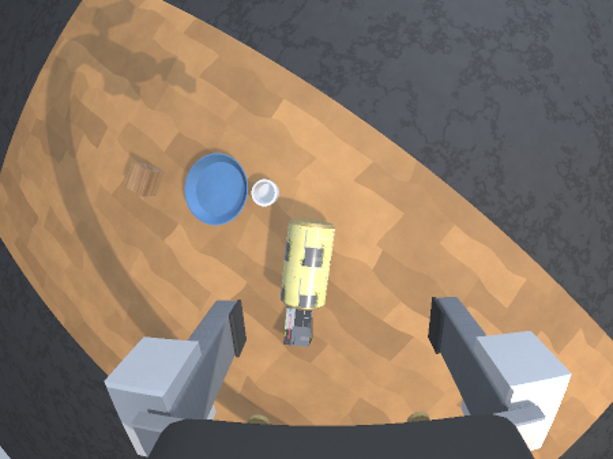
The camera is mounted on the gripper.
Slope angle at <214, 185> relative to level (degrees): 0
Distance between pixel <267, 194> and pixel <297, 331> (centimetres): 21.8
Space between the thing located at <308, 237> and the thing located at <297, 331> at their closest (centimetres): 0.9
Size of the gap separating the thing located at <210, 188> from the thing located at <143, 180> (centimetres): 5.9
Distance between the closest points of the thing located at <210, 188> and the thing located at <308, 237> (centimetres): 7.8
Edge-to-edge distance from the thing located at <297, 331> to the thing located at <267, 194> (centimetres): 15.3
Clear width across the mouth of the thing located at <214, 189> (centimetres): 10.9
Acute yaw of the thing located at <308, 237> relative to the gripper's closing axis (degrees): 81
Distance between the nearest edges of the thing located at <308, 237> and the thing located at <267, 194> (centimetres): 4.0
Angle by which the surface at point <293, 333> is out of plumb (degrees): 63
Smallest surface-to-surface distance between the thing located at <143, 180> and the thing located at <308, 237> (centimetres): 24.9
